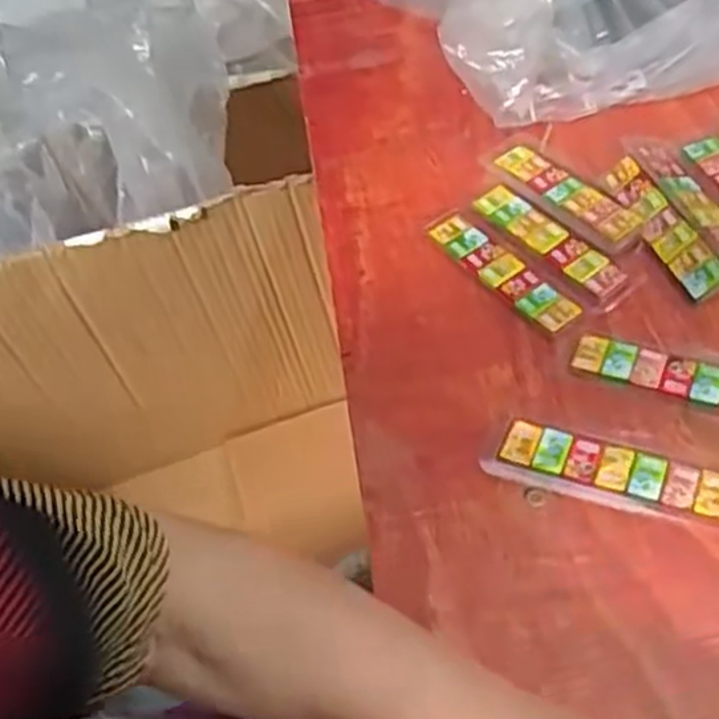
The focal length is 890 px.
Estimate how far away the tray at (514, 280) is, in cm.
55.1
